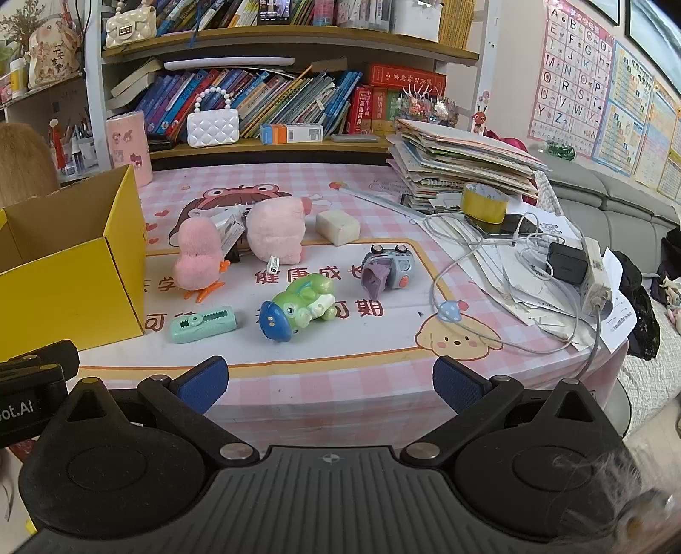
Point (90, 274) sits 21.7 cm from the camera.
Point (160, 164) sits 69.7 cm from the camera.
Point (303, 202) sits 36.4 cm from the camera.
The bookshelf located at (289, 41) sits 58.9 cm from the camera.
